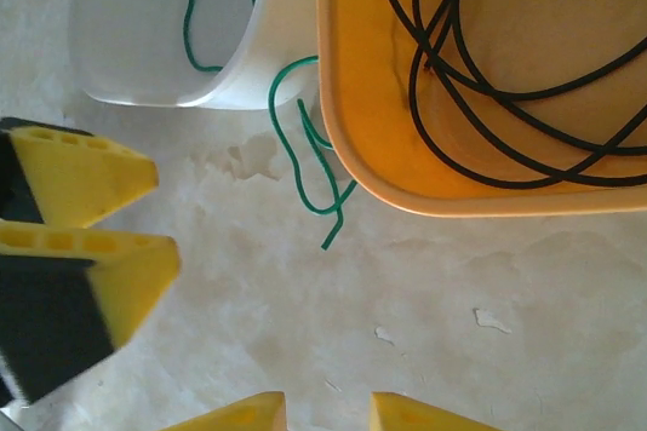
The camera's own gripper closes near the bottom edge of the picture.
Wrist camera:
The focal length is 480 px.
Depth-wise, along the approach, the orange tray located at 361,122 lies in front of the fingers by 11 cm.
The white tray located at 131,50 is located 30 cm from the end effector's fingertips.
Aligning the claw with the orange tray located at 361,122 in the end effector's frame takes 1 cm right and 3 cm up.
